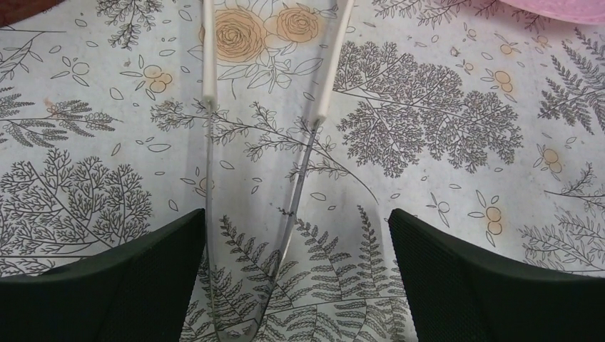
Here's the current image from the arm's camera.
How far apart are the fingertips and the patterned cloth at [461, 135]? 4.5 inches
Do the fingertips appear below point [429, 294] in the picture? no
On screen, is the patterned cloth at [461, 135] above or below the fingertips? above
